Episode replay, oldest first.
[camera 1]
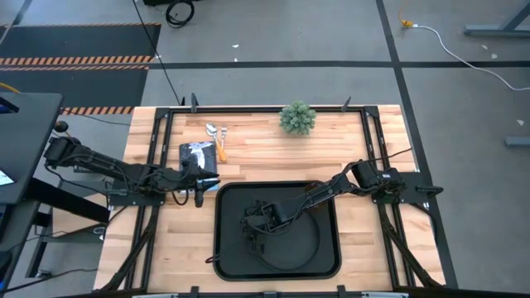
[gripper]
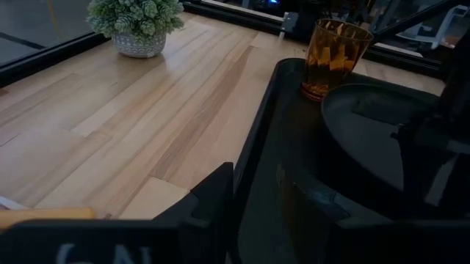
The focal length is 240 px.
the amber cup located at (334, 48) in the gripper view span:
130 mm
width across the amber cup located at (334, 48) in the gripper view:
74 mm
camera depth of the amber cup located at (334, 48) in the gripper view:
343 mm
